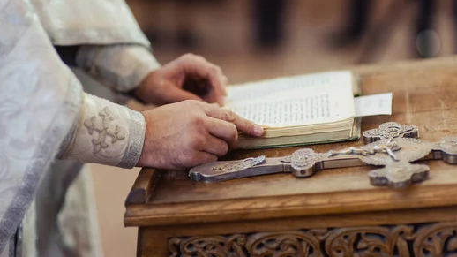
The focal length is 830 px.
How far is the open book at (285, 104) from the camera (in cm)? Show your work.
Endpoints: (226, 106), (353, 91)
True size ≈ 16.0 cm
Apparent size = √((353 - 226)² + (106 - 91)²) = 128 px
Depth = focal length · true size / apparent size = 830 · 16.0 / 128 = 103.8 cm
